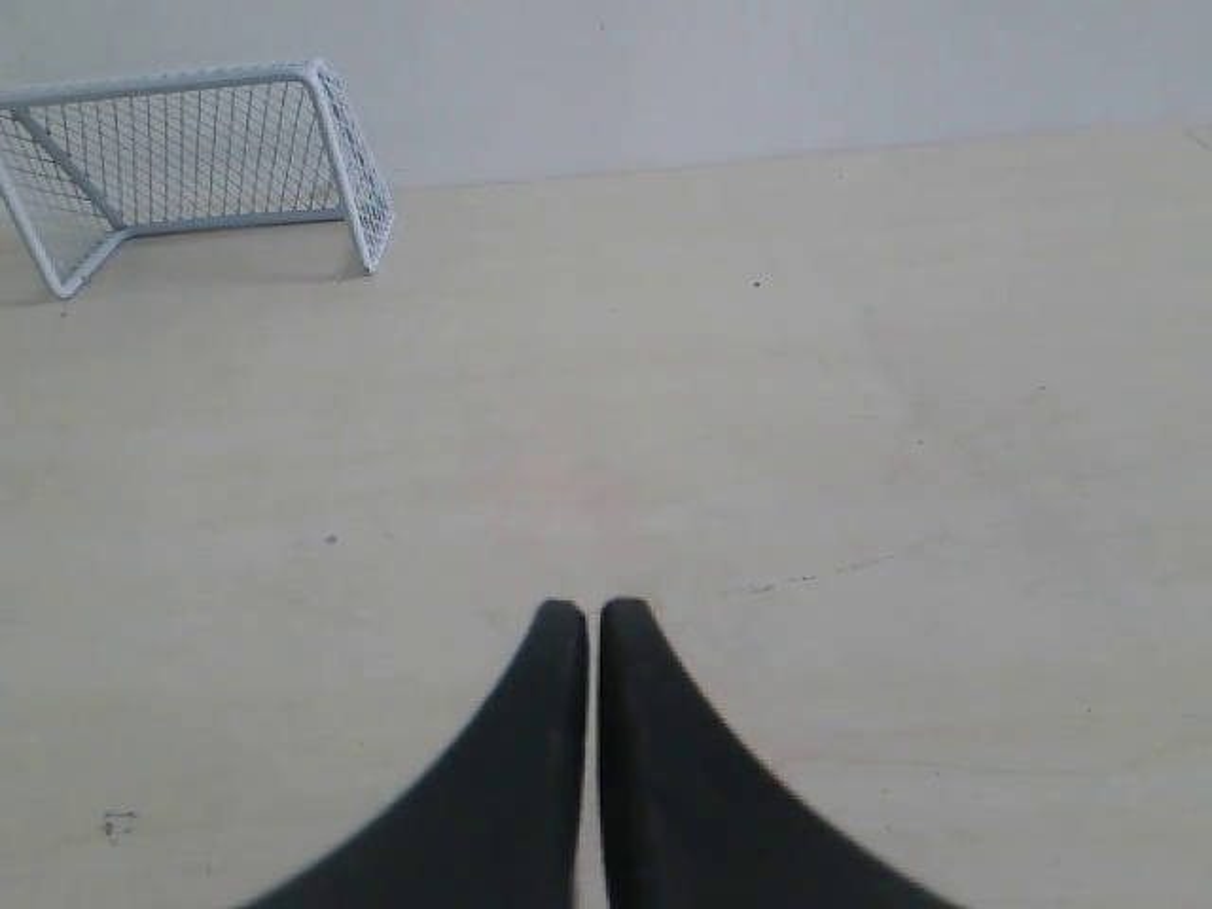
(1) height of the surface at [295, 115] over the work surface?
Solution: ~0.066 metres
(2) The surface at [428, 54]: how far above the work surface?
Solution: ~0.094 metres
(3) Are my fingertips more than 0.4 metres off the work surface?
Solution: nope
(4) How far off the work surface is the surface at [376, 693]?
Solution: ~0.000 metres
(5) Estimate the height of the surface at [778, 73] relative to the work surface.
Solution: ~0.061 metres
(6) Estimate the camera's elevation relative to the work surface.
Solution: ~0.261 metres
